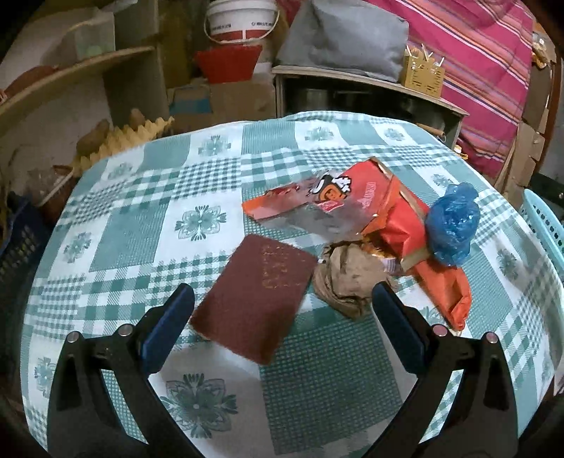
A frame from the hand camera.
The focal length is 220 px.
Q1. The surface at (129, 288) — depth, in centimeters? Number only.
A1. 13.6

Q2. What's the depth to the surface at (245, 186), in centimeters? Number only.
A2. 22.4

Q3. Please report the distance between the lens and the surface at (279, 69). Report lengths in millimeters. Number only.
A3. 608

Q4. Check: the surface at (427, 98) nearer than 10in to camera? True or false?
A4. False

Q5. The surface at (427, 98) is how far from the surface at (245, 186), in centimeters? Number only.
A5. 75.2

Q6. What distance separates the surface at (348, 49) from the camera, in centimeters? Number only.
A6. 56.7

